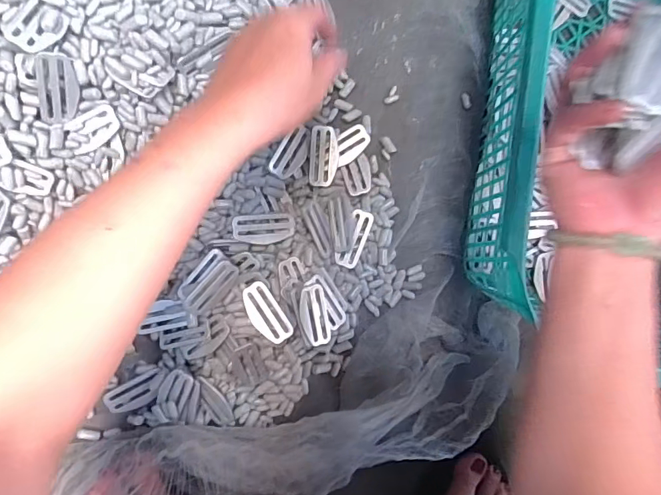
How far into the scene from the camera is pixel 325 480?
1.378 feet

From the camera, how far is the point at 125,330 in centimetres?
24.0

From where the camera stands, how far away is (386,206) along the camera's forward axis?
1.618 feet

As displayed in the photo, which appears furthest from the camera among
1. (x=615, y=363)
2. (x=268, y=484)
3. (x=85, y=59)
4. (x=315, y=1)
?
(x=315, y=1)

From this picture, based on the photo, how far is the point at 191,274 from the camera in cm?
43.5

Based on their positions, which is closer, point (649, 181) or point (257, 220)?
point (649, 181)

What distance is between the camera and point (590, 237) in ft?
0.883

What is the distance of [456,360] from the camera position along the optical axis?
1.592 ft

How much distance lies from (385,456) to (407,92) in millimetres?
365

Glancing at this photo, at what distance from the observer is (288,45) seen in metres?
0.289

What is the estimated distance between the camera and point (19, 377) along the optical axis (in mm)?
199

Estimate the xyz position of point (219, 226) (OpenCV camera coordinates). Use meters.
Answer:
(-0.109, -0.020, 0.448)

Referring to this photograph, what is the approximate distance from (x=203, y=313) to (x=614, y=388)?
330mm

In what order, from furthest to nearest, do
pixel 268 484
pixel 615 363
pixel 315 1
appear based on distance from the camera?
1. pixel 315 1
2. pixel 268 484
3. pixel 615 363

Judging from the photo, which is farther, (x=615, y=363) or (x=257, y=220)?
(x=257, y=220)

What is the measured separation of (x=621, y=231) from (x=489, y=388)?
245mm

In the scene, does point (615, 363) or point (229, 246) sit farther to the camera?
point (229, 246)

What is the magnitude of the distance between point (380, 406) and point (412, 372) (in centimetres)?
4.9

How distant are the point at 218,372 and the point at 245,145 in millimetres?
261

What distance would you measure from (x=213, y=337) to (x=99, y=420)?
0.475 feet

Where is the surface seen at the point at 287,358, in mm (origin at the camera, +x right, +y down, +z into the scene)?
(-44, 114, 467)

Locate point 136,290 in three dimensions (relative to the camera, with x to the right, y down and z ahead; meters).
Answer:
(-0.103, 0.023, 0.241)

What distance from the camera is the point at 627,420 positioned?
0.253 metres
